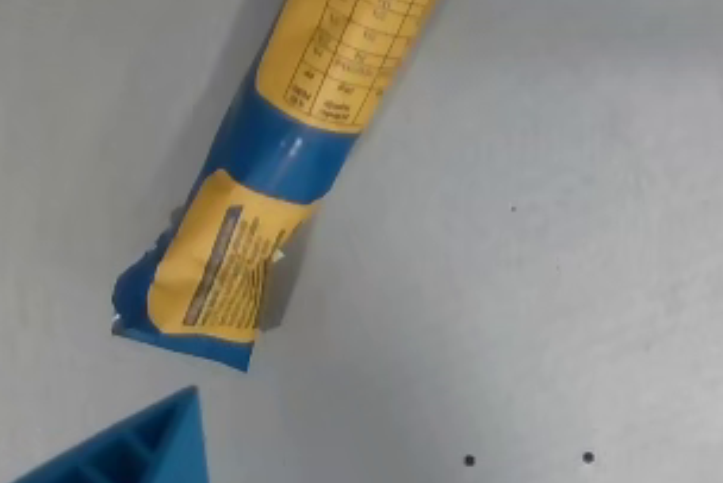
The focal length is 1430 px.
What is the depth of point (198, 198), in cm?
37.5
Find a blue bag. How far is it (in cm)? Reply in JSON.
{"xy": [319, 91], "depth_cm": 35.4}
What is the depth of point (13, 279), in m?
0.411
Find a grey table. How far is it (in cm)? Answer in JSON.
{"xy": [640, 224], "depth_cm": 40.8}
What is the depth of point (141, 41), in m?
0.382
